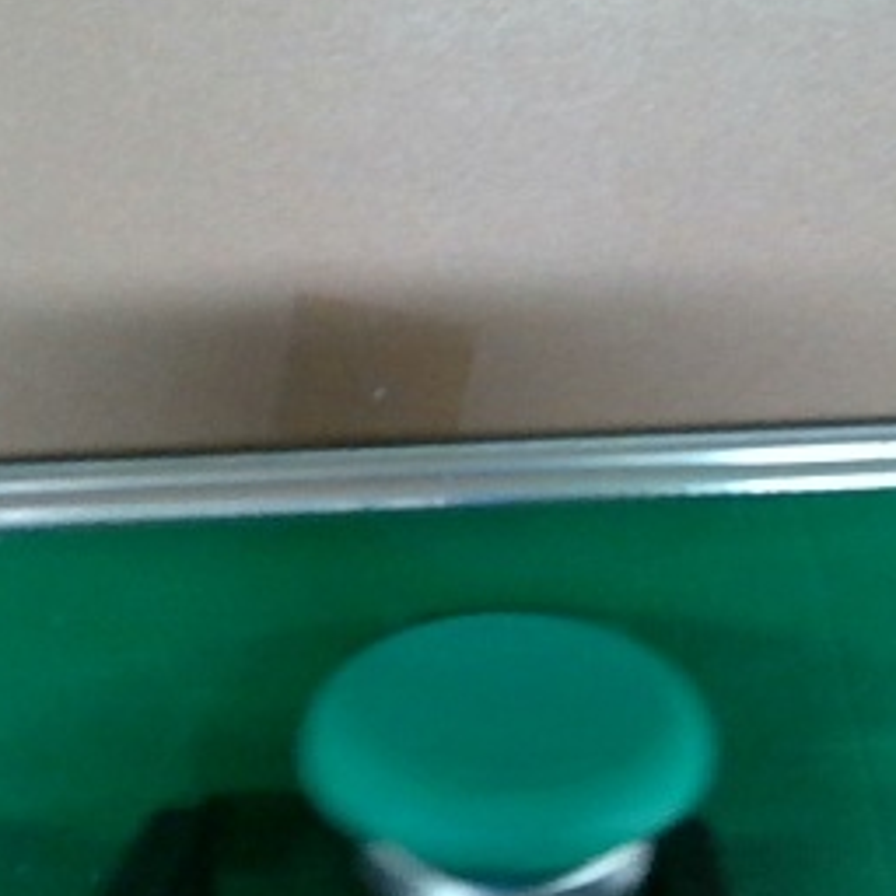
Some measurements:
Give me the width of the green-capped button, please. 0.041 m.
